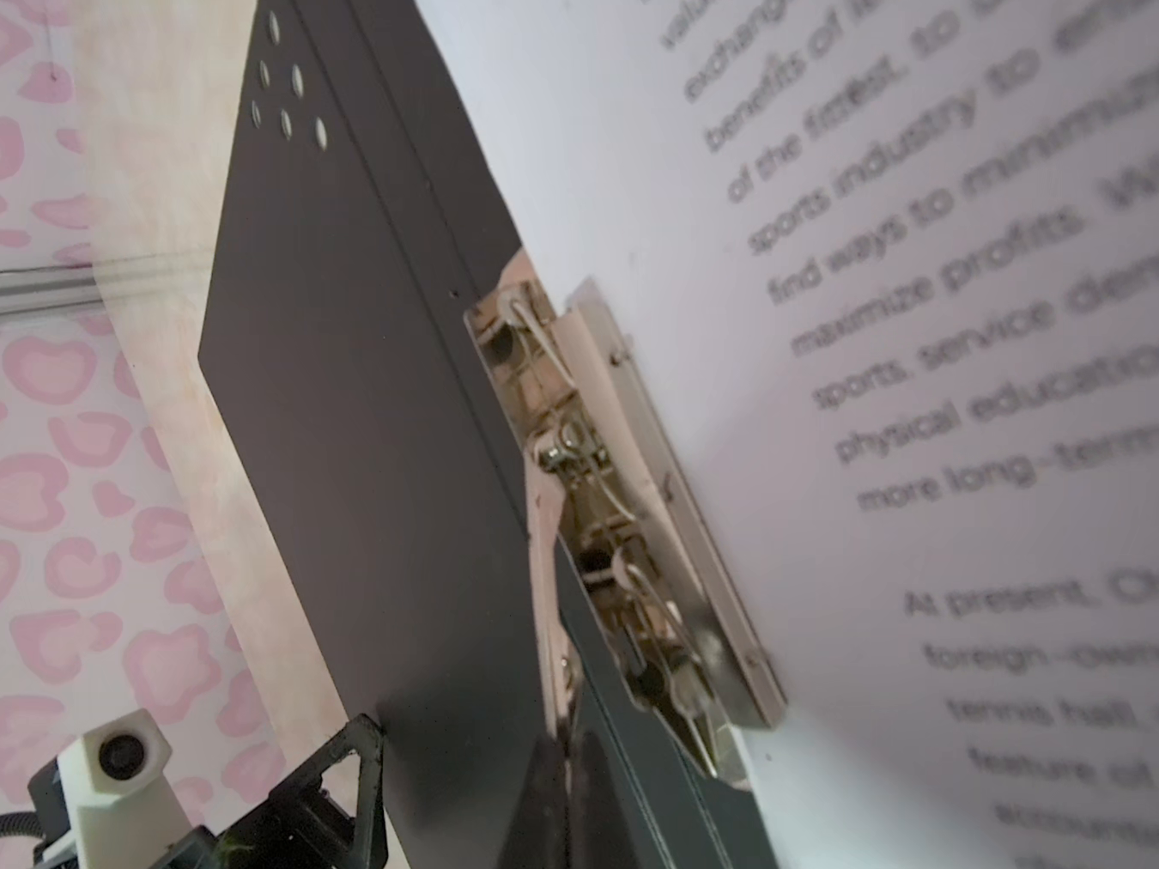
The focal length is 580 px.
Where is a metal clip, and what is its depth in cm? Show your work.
Pixel: (560, 364)
Opposite edges: (520, 282), (747, 784)
Size in the image = √((747 − 520)² + (784 − 282)²) = 551 px
True size ≈ 9.4 cm
Depth = focal length × true size / size in the image = 580 × 9.4 / 551 = 9.9 cm
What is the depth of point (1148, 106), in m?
0.05
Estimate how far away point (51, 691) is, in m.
0.53
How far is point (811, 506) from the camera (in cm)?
7.9
